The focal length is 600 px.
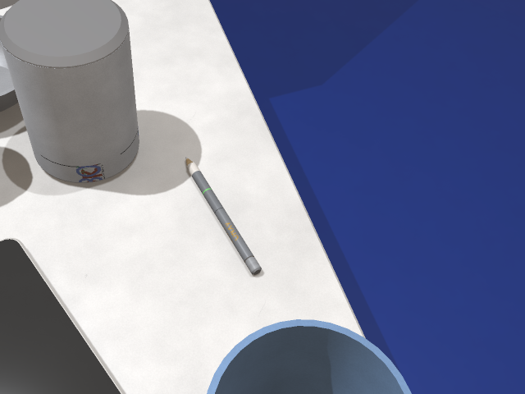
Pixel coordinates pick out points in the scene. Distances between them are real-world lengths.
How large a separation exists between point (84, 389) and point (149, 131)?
0.661 feet

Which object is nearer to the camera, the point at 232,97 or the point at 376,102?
the point at 232,97

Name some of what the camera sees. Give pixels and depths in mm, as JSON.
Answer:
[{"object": "pen", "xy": [223, 218], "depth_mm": 403}]

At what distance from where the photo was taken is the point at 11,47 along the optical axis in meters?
0.337

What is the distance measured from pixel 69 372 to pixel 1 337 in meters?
0.045

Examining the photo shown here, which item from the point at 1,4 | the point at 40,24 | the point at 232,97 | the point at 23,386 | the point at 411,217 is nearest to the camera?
the point at 23,386

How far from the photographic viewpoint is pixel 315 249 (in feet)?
1.325

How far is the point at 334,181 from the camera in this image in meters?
1.282

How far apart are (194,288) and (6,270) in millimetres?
113

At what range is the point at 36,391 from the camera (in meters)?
0.320

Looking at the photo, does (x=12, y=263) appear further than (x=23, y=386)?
Yes

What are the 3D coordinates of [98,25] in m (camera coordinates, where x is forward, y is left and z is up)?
(0.353, 0.096, 0.100)

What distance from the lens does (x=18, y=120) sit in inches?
17.67

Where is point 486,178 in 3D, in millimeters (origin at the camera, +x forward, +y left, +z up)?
(1331, -494, 41)

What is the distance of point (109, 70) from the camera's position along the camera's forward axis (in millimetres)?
352

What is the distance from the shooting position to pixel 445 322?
43.34 inches

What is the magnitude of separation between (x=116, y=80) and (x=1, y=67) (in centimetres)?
16.6

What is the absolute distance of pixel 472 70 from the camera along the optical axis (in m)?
1.562
